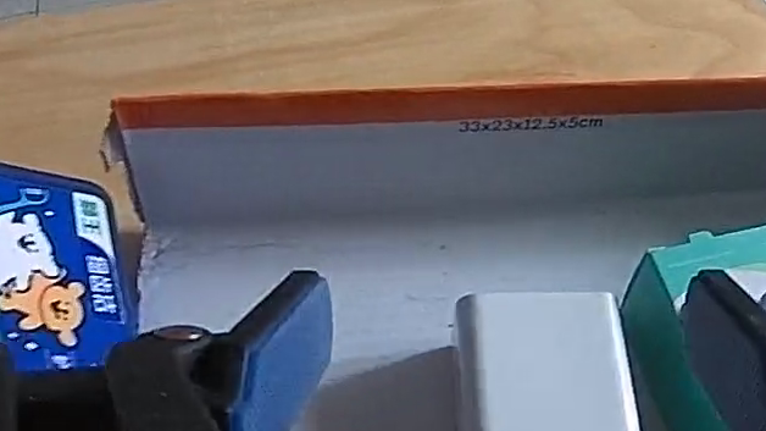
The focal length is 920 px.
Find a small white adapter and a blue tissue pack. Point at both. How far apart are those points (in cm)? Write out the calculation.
Small white adapter: pixel (551, 424), depth ~ 17.9 cm
Blue tissue pack: pixel (3, 253), depth ~ 17.1 cm
Difference in the image plane ~ 12.2 cm
Depth difference = 17.9 - 17.1 = 0.8 cm
Distance = sqrt(difference in the image plane**2 + depth difference**2) = sqrt(12.2**2 + 0.8**2) = 12.2 cm
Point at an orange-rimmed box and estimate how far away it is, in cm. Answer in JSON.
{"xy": [423, 198], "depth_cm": 23.4}
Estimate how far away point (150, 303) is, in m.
0.211
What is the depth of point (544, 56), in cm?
29.9
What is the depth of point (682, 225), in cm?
24.9
